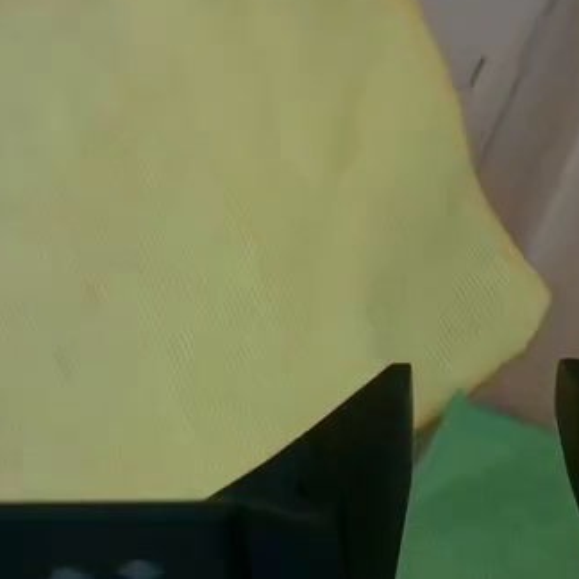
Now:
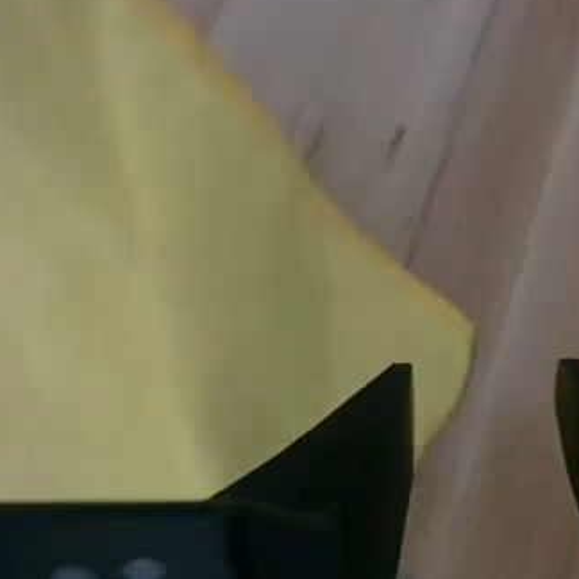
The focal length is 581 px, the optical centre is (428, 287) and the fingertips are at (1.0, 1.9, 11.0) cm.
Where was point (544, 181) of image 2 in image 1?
out of view
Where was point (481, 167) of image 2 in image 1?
[541, 102]
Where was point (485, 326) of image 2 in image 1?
[528, 225]
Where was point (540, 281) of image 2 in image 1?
[571, 198]
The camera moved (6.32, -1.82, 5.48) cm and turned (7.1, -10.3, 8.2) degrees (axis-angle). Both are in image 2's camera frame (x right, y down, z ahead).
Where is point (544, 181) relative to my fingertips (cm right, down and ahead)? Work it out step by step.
Match in image 1: out of view, so can't triangulate
Estimated depth ≈ 17.7 cm
Right of the camera = (x − centre x) × depth ÷ focal length = (544 − 428) × 17.7 ÷ 581 = 3.5 cm
Down from the camera = (y − centre y) × depth ÷ focal length = (181 − 287) × 17.7 ÷ 581 = -3.2 cm
Offset = (right, down, depth) − fingertips = (3.5, -3.2, 17.7) − (1.0, 1.9, 11.0) = (2.5, -5.1, 6.7) cm
Between the fingers? no
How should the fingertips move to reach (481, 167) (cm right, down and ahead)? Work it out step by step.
Match in image 1: (541, 102)
Lens distortion: small
Corrected for the turn = (541, 102) rotated by (-7.1, 10.3, -8.2) degrees = (625, 150)
Shift in x = 625 − 481 = 144 px
Pixels from centre = 625 − 428 = 197 px
Depth = (focal length × move right − pixels from centre × move ahead) ÷ shift = (581 × 6.32 − 197 × 5.48) ÷ 144 = (3671.92 − 1079.56) ÷ 144 = 2592.36 ÷ 144 = 18.0 cm
Right of the camera = (x − centre x) × depth ÷ focal length = (481 − 428) × 18.0 ÷ 581 = 1.6 cm
Down from the camera = (y − centre y) × depth ÷ focal length = (167 − 287) × 18.0 ÷ 581 = -3.7 cm
Offset = (right, down, depth) − fingertips = (1.6, -3.7, 18.0) − (1.0, 1.9, 11.0) = (0.6, -5.6, 7.0) cm
Between the fingers? no
